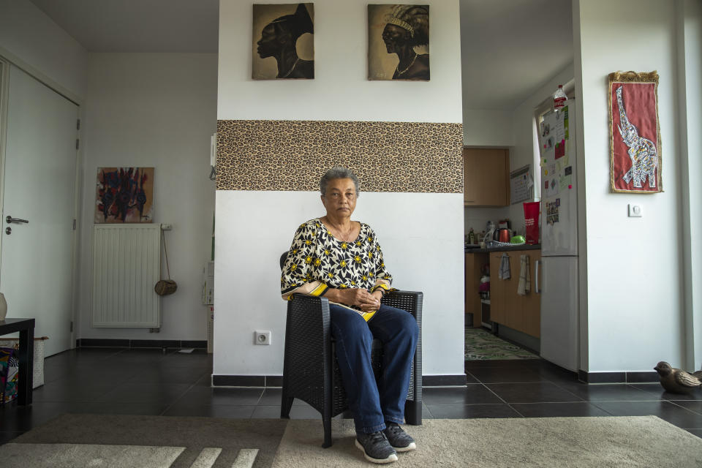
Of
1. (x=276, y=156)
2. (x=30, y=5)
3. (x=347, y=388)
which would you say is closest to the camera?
(x=347, y=388)

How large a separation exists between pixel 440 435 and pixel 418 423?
139 mm

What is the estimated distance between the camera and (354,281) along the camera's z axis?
86.4 inches

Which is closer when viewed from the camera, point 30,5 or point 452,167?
point 452,167

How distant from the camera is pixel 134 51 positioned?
438cm

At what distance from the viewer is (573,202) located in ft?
10.5

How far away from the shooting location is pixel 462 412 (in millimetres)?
2404

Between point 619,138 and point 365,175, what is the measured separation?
1749 mm

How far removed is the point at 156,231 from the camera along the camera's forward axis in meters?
4.22

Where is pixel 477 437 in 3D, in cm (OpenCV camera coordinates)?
(56, 90, 200)

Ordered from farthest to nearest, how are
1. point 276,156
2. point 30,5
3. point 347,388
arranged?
point 30,5 > point 276,156 > point 347,388

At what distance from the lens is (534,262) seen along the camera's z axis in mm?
3938

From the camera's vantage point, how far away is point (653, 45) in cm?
312

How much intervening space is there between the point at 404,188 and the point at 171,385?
78.1 inches

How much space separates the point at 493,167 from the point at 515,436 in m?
4.88

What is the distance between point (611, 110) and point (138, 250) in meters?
4.05

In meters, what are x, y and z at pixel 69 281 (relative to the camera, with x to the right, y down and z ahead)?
(-2.55, 0.43, 4.08)

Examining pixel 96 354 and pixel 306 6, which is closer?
pixel 306 6

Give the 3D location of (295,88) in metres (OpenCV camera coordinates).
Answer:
(-0.38, -0.98, 3.03)

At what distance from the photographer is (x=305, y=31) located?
3.02 meters

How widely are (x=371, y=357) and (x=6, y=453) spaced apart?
1.52 meters

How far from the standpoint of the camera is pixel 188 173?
433cm

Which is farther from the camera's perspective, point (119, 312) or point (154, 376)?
point (119, 312)
